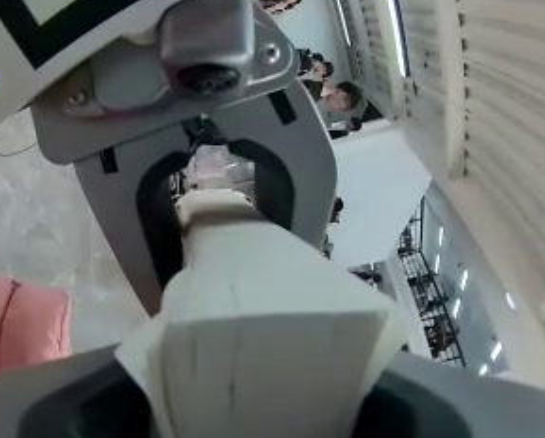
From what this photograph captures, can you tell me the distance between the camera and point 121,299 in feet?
4.837

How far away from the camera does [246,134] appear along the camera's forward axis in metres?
0.102

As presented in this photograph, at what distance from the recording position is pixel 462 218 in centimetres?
254.5

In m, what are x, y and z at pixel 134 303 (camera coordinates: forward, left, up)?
(1.570, 0.819, -0.521)

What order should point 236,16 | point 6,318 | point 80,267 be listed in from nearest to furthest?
point 236,16 → point 6,318 → point 80,267

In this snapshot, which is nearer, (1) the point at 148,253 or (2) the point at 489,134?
(1) the point at 148,253

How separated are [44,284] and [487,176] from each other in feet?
11.083

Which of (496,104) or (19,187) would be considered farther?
(496,104)

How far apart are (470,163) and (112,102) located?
10.840 feet

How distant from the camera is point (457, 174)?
2797 mm

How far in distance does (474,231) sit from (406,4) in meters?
2.588

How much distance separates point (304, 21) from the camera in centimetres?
415.0

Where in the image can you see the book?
(255, 352)

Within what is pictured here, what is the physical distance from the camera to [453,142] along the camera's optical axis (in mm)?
2594

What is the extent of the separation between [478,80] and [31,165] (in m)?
3.190

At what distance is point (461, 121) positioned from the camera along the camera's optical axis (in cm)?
244.1

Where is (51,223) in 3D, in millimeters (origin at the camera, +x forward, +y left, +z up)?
(1127, 1049, -42)

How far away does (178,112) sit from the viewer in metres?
0.089
